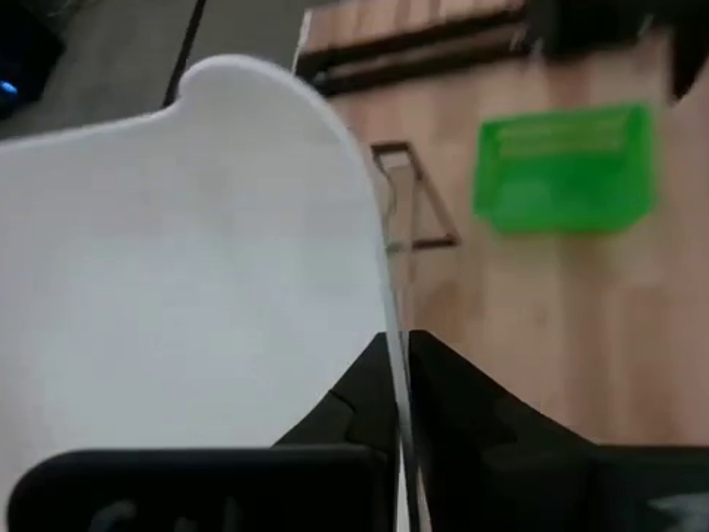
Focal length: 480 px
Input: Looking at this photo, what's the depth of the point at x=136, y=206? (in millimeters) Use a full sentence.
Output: Seen from the camera, the point at x=136, y=206 lies at a depth of 160 mm.
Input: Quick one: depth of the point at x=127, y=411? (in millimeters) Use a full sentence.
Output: Relative to the camera, the point at x=127, y=411 sits at a depth of 170 mm.
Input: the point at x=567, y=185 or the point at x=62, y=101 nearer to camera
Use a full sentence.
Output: From the camera's viewpoint, the closer of the point at x=567, y=185 and the point at x=62, y=101 is the point at x=567, y=185.
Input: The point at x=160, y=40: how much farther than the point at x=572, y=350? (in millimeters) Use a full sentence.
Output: From the viewpoint, the point at x=160, y=40 is farther than the point at x=572, y=350 by approximately 2119 mm.
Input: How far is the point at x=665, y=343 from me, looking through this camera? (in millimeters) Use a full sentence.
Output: The distance between the lens and the point at x=665, y=343 is 398 mm.
